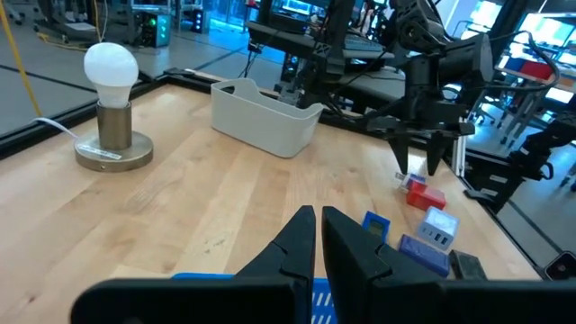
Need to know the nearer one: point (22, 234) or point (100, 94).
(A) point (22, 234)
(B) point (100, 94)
A
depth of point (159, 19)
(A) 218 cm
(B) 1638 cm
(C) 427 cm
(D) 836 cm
C
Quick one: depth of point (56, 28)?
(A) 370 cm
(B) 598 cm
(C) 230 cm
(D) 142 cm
A
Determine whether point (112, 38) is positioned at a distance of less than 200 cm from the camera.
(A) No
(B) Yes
A
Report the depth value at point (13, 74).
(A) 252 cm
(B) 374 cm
A
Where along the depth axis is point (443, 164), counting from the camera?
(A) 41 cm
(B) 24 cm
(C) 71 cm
C
